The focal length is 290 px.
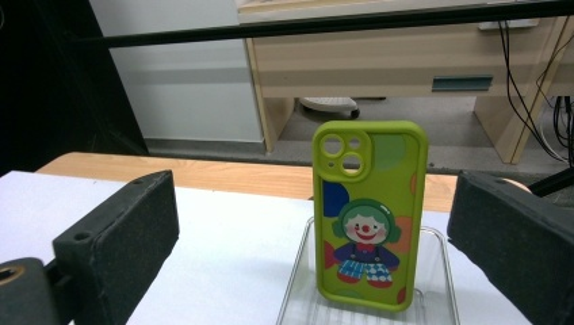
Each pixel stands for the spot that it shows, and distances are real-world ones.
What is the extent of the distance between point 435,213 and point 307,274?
0.160 metres

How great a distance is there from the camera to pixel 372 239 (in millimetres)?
218

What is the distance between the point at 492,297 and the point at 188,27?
1.438 m

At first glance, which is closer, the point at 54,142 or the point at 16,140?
the point at 16,140

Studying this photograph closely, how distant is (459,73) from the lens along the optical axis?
3.858 feet

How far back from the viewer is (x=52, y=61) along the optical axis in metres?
1.249

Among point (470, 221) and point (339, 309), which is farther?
point (339, 309)

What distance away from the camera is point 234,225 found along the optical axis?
347mm

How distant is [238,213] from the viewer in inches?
14.31

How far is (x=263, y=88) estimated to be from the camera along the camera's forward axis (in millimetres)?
1467

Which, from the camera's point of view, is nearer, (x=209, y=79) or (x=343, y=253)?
(x=343, y=253)

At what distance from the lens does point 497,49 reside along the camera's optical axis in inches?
42.86

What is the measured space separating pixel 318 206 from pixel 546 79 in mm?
1345

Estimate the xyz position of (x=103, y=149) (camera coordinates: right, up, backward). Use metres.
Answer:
(-0.924, 0.068, -1.484)

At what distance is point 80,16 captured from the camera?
120.6 centimetres

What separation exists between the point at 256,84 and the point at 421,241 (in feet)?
4.371

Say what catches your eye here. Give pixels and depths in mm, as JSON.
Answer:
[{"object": "case", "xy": [368, 217], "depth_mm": 213}, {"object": "tray", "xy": [298, 287], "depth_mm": 269}]

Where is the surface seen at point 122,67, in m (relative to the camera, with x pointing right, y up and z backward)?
(-0.881, 0.519, -1.579)
